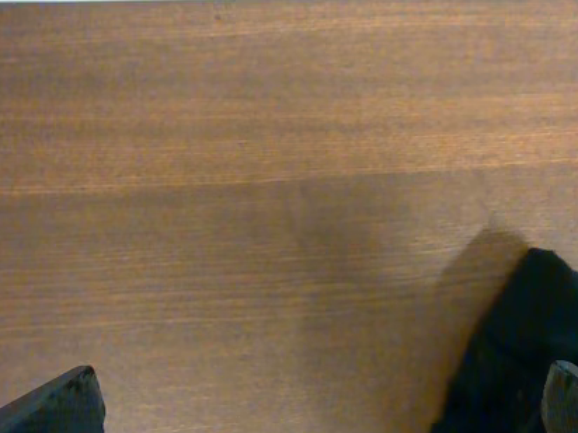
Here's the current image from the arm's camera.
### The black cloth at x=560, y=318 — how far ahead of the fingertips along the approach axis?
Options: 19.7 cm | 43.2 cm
19.7 cm

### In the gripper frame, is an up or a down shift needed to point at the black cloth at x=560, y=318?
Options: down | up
down

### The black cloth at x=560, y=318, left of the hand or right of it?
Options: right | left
right

